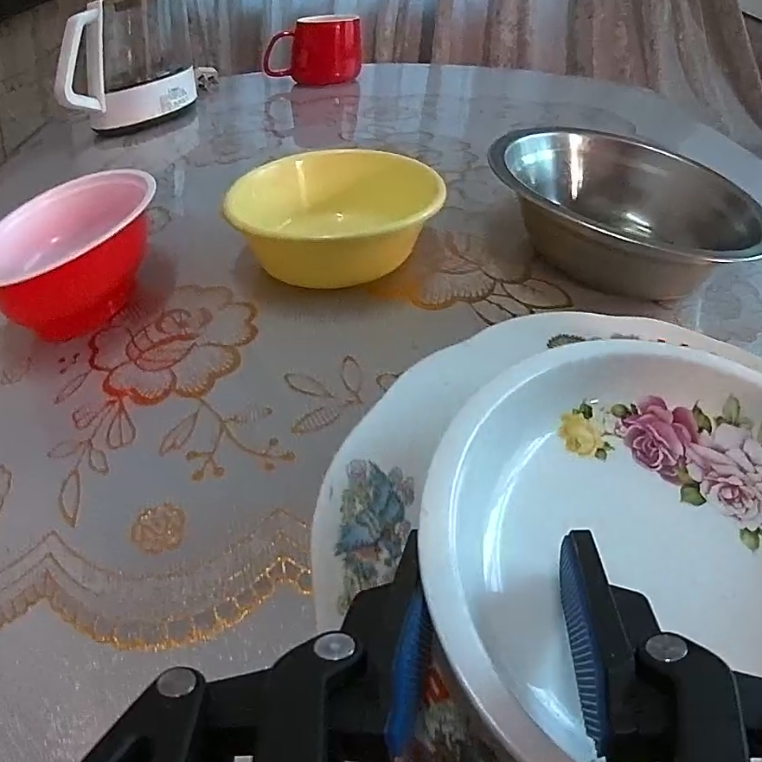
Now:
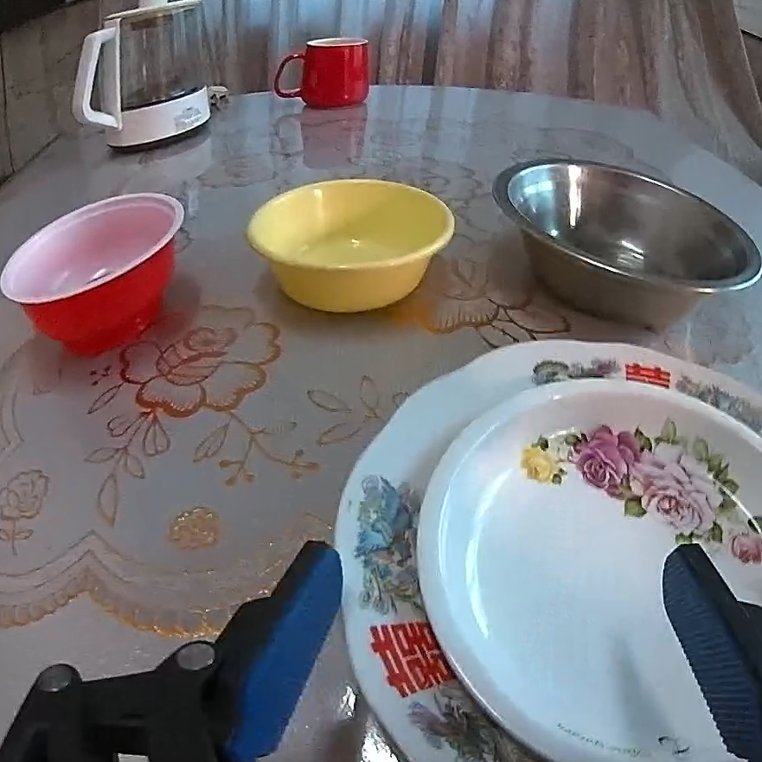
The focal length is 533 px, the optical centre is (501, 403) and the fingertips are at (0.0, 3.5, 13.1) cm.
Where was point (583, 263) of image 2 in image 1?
[587, 231]
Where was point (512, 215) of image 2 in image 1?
[509, 183]
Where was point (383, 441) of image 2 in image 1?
[359, 428]
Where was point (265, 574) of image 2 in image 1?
[234, 579]
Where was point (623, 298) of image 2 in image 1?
[629, 271]
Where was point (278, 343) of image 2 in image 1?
[255, 324]
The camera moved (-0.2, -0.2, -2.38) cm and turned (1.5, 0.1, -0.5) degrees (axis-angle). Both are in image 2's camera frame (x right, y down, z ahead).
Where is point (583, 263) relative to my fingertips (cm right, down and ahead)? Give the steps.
Match in image 1: (587, 231)
Lens distortion: too large to triangulate
Estimated depth: about 25.6 cm
Right of the camera: about 4.0 cm
Down from the camera: about -6.9 cm
Offset = (right, down, depth) - fingertips = (4.0, -6.9, 25.6) - (0.0, 3.5, 13.1) = (4.0, -10.4, 12.5) cm
Is that point where the fingertips would close? no
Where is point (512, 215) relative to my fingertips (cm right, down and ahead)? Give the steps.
Match in image 1: (509, 183)
Lens distortion: too large to triangulate
Estimated depth: about 27.2 cm
Right of the camera: about 0.6 cm
Down from the camera: about -10.0 cm
Offset = (right, down, depth) - fingertips = (0.6, -10.0, 27.2) - (0.0, 3.5, 13.1) = (0.6, -13.5, 14.1) cm
Is that point where the fingertips would close? no
